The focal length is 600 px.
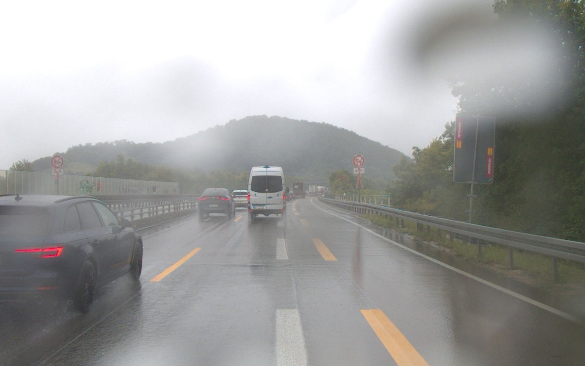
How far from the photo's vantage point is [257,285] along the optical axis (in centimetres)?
2950

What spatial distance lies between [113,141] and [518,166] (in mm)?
24148

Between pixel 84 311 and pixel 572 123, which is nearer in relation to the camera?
pixel 84 311

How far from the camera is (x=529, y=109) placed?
21127 mm

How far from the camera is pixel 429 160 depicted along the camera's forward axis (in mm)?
46908

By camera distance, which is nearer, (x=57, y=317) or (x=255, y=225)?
(x=57, y=317)

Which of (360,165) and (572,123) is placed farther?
(360,165)

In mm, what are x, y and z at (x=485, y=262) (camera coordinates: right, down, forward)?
(4375, 1723, 13768)

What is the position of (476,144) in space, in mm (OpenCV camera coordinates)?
(5818, -1168, 19187)

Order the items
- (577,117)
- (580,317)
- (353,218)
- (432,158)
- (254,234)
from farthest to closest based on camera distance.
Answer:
(432,158) → (353,218) → (254,234) → (577,117) → (580,317)

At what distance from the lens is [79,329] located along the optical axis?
6625mm

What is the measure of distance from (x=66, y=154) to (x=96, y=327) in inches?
1266

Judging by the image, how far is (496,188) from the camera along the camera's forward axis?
23.0m

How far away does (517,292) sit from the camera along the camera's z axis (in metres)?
9.65

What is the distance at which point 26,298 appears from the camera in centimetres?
614

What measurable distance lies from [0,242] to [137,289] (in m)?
3.26

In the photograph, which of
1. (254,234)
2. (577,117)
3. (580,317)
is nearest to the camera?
(580,317)

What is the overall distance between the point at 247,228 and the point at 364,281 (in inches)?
449

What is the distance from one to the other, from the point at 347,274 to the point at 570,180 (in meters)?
20.7

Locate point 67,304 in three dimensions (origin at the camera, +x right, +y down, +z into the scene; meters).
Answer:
(-2.36, 1.21, 6.28)

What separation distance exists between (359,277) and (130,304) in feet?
102

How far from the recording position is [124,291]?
8849mm

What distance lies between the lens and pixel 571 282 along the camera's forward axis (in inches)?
419
